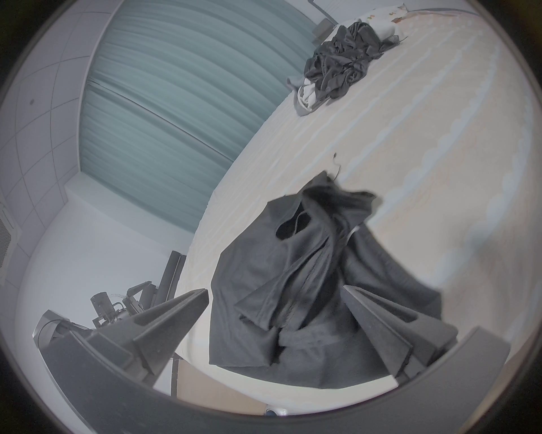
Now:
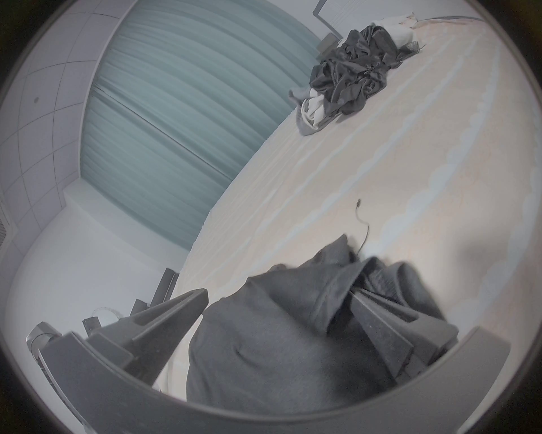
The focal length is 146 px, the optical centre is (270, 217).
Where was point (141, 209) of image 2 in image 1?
[144, 196]
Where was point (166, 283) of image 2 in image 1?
[172, 266]
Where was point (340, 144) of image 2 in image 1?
[326, 121]
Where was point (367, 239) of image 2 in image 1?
[339, 173]
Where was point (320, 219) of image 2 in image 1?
[311, 168]
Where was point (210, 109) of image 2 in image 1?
[209, 94]
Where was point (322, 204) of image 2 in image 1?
[313, 160]
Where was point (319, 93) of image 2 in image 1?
[311, 82]
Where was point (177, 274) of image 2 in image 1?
[183, 256]
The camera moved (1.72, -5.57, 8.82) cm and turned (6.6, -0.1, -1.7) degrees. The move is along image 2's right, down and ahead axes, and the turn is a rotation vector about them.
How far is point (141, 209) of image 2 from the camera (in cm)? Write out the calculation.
Same point in image 1: (144, 196)
Lens distortion: too large to triangulate
Depth: about 182.9 cm
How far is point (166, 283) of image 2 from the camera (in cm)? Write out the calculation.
Same point in image 1: (172, 266)
Lens distortion: too large to triangulate
Depth: about 183.2 cm
